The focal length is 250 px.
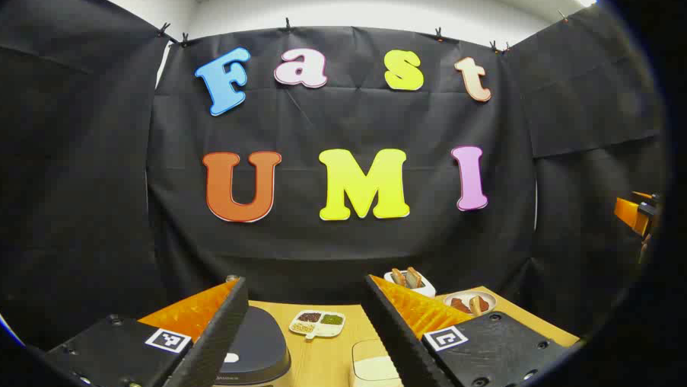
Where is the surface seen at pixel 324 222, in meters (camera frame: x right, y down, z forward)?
(-0.069, 0.121, 0.890)

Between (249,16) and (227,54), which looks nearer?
(227,54)

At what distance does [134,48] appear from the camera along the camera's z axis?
22.77 inches

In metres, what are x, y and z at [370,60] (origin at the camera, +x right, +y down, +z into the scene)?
(0.145, -0.682, 0.951)

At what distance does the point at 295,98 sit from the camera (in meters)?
0.913

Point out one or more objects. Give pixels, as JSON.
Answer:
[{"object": "rice cooker", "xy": [252, 359]}, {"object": "counter", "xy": [319, 385]}]

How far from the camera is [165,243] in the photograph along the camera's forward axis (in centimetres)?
81.6

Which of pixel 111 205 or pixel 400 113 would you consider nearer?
pixel 111 205

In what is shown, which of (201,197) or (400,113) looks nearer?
(201,197)

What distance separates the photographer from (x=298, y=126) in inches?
35.98

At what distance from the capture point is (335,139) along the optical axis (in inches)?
36.57

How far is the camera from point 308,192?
895 mm

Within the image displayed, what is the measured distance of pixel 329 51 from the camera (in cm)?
94.0

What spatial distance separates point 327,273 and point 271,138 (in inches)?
24.86

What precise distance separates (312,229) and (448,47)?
4.149ft

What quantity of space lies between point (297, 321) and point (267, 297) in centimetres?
25.0

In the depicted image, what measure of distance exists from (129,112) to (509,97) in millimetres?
1844

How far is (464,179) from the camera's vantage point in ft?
3.047
